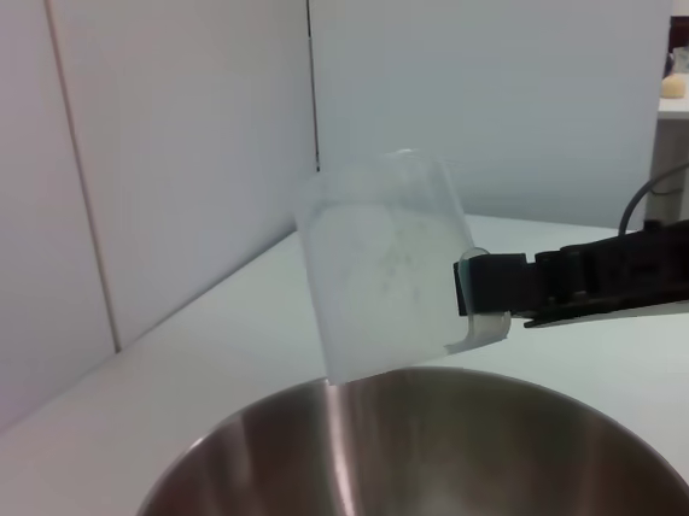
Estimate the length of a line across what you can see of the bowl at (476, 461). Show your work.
True size ≈ 21.0 cm
Edges: (165, 473), (675, 473)
Apparent size = 675 − 165 = 510 px
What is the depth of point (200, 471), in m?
0.329
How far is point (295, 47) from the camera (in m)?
0.799
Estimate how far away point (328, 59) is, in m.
0.847
